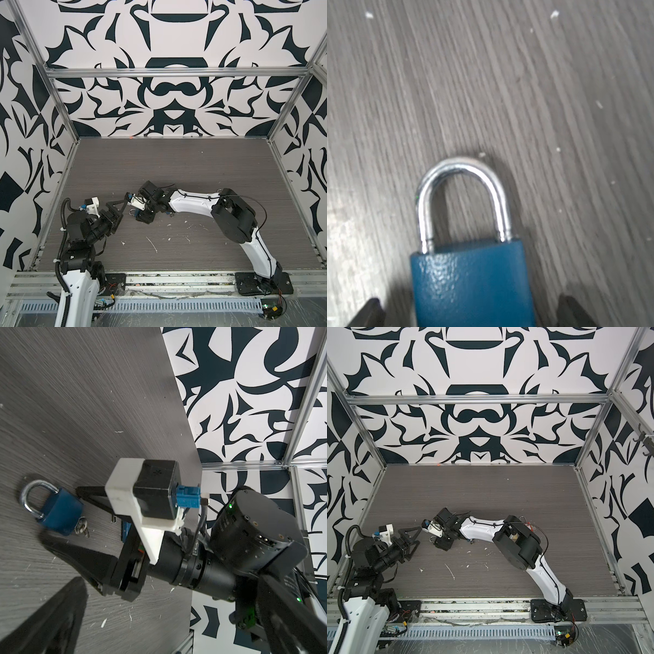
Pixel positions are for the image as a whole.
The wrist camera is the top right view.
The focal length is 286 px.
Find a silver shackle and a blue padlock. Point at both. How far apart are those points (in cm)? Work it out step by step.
Silver shackle: pixel (461, 195), depth ≈ 10.4 cm
Blue padlock: pixel (475, 315), depth ≈ 8.8 cm
Difference across the image ≈ 3.2 cm
Depth difference = 10.4 − 8.8 = 1.6 cm
Distance = √(difference across the image² + depth difference²) = √(3.2² + 1.6²) = 3.6 cm
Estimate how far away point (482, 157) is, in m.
0.106
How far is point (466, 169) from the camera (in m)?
0.099
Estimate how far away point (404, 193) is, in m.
0.105
